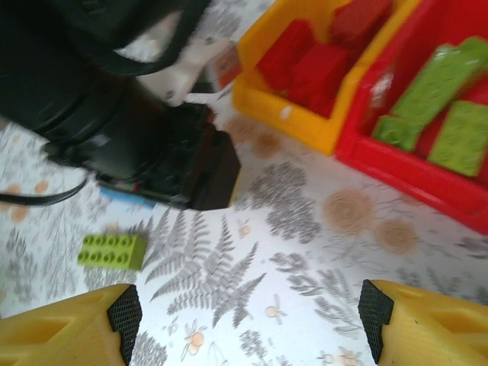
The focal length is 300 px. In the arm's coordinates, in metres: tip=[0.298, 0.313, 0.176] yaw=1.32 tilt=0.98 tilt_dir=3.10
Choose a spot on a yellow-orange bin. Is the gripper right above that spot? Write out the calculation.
Yellow-orange bin: pixel (255, 99)
Going straight down, the gripper lands at: (310, 325)
Offset right in the picture ≈ -0.025 m
Offset up in the picture ≈ 0.198 m
Picture right, in the arm's axes = (cos(yaw), sin(yaw)) = (cos(1.32), sin(1.32)) = (0.248, 0.969)
Picture up, in the arm's axes = (-sin(yaw), cos(yaw)) = (-0.969, 0.248)
Move = offset right × picture right + offset up × picture up = -0.025 × (0.248, 0.969) + 0.198 × (-0.969, 0.248) = (-0.198, 0.025) m
Target = tip + move = (0.298, 0.313) + (-0.198, 0.025) = (0.100, 0.338) m
Distance to move = √((-0.198)² + 0.025²) = 0.200 m
Lined up (within 0.02 m)? 0.200 ≥ 0.02, so no
